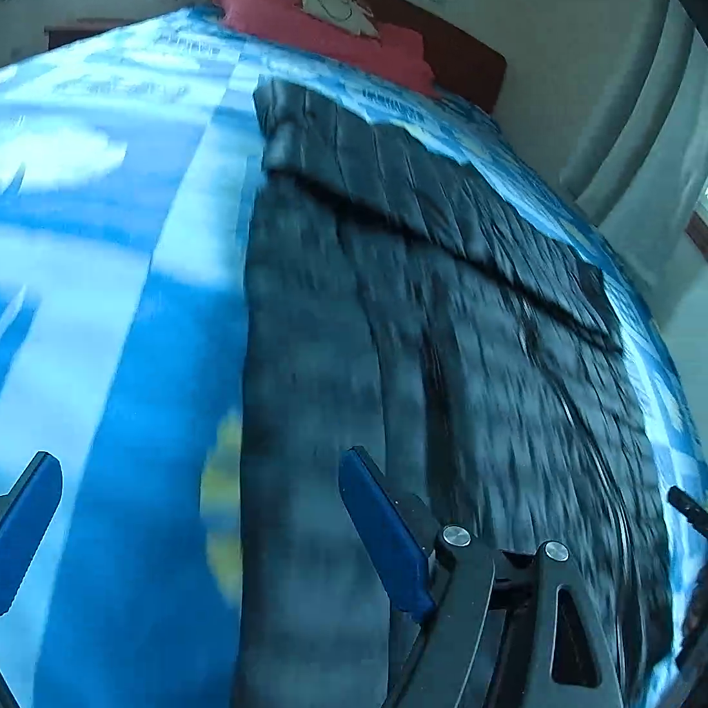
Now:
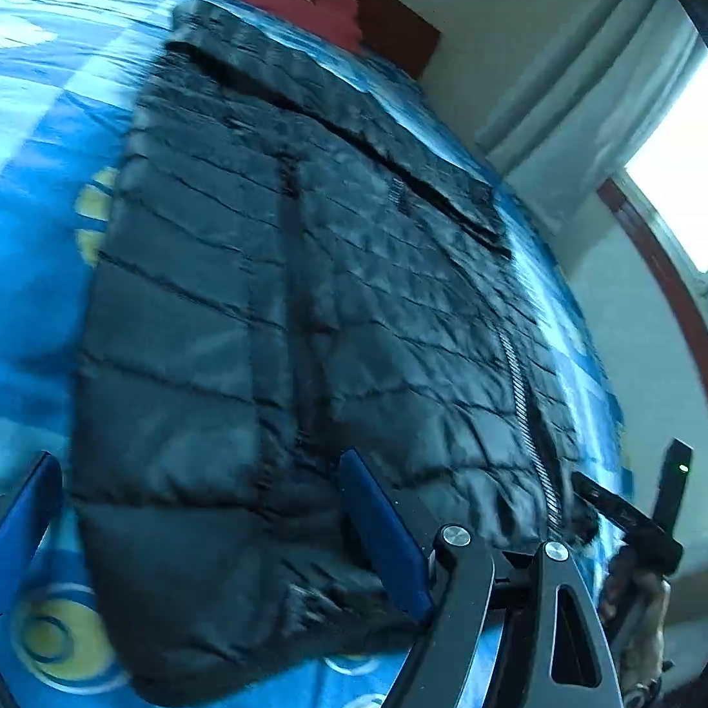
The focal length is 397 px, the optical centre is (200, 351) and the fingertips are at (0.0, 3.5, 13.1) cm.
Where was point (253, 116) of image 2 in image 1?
[383, 274]
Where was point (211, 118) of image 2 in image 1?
[342, 300]
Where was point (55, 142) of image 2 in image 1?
[155, 381]
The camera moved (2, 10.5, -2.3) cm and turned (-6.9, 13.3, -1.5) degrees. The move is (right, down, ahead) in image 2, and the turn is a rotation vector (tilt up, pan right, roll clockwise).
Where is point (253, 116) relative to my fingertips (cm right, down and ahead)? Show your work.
Same point in image 1: (383, 274)
Lens distortion: too large to triangulate
Estimated depth ~ 25.4 cm
Right of the camera ~ 3.9 cm
Down from the camera ~ -17.3 cm
Offset = (right, down, depth) - fingertips = (3.9, -17.3, 25.4) - (0.0, 3.5, 13.1) = (3.9, -20.8, 12.3) cm
Between the fingers? no
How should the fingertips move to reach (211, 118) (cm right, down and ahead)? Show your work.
Same point in image 1: (342, 300)
Lens distortion: too large to triangulate
Estimated depth ~ 22.1 cm
Right of the camera ~ 0.7 cm
Down from the camera ~ -14.8 cm
Offset = (right, down, depth) - fingertips = (0.7, -14.8, 22.1) - (0.0, 3.5, 13.1) = (0.7, -18.3, 9.0) cm
Between the fingers? no
